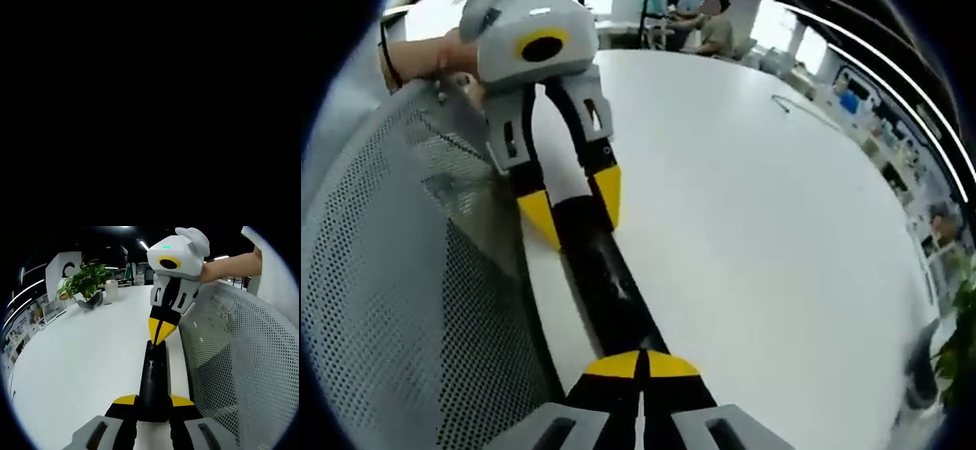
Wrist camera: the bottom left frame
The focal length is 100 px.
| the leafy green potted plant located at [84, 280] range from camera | 36.0 cm. |
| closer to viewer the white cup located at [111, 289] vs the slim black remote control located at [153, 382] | The slim black remote control. |
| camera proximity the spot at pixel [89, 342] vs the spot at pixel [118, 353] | The spot at pixel [118, 353]. |
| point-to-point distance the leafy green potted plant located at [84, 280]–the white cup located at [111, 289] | 19.4 cm. |
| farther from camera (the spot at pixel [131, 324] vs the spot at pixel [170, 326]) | The spot at pixel [131, 324]. |
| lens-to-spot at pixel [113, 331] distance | 26.0 cm. |
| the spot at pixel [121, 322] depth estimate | 29.8 cm. |
